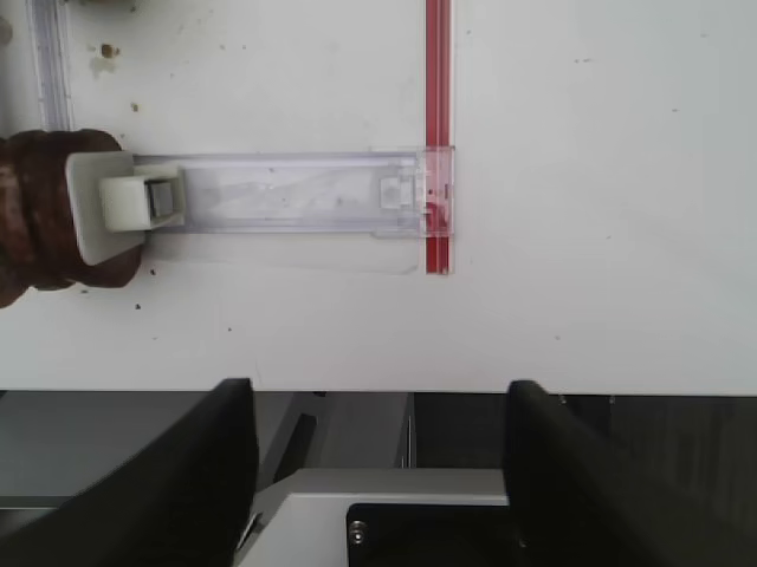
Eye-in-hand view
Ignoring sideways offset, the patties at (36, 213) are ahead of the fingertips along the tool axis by 3.8 inches.
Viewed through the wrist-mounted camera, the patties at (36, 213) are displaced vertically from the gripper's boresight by 0.7 inches up.
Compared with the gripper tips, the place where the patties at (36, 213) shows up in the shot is higher.
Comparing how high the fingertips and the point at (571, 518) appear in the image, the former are higher.
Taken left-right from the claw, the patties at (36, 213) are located 4.7 inches to the left.
